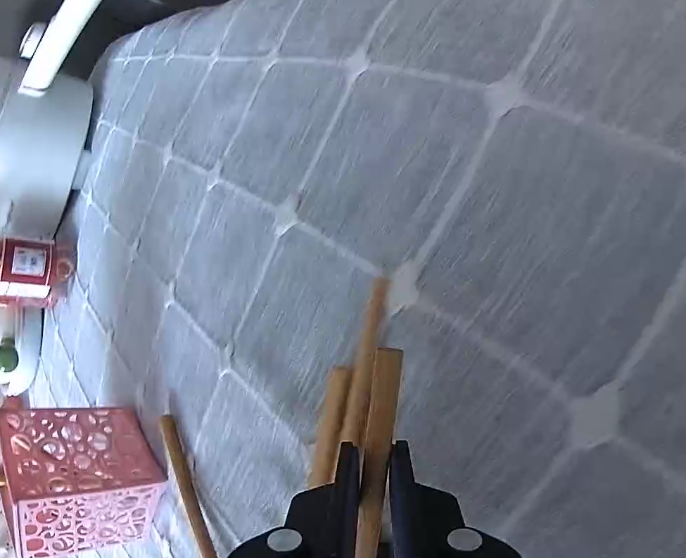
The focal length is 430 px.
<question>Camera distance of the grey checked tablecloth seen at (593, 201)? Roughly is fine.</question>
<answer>10 cm.</answer>
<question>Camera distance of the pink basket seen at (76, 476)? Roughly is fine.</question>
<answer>18 cm.</answer>
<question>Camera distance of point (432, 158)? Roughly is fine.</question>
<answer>13 cm.</answer>
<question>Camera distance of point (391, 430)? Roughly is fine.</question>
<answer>11 cm.</answer>
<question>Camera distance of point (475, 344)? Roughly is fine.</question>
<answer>11 cm.</answer>
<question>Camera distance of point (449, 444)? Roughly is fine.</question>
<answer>11 cm.</answer>
